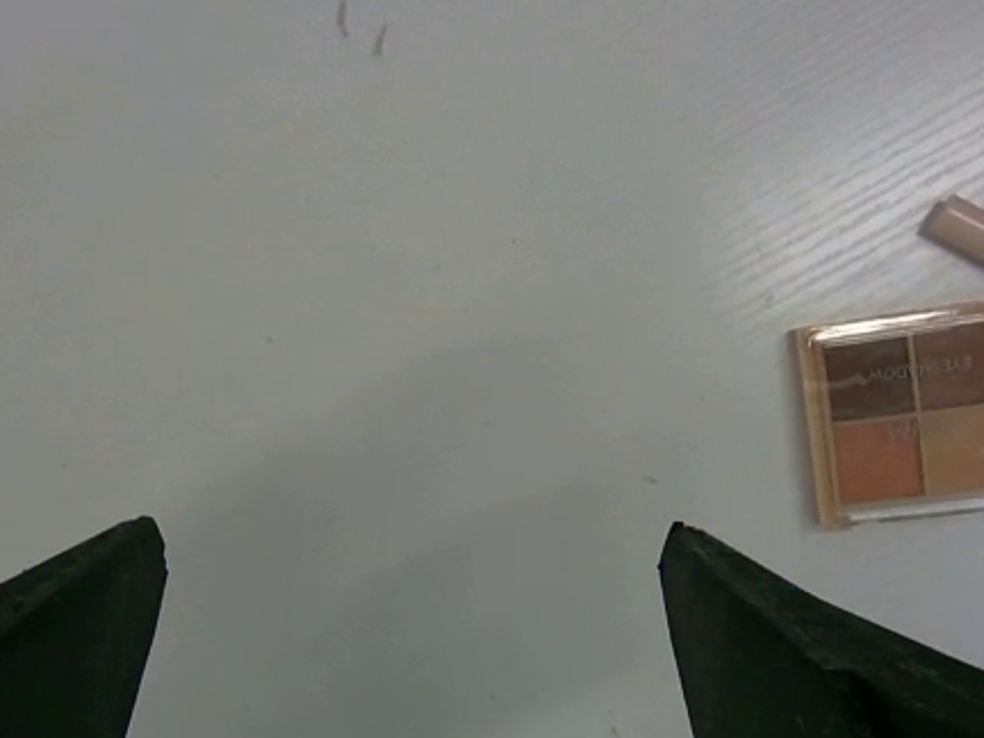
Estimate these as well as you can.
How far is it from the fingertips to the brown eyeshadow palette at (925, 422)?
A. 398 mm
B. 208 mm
B
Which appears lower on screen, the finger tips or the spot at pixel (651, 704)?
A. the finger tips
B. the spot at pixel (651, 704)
B
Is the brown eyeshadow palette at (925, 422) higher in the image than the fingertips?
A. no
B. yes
B
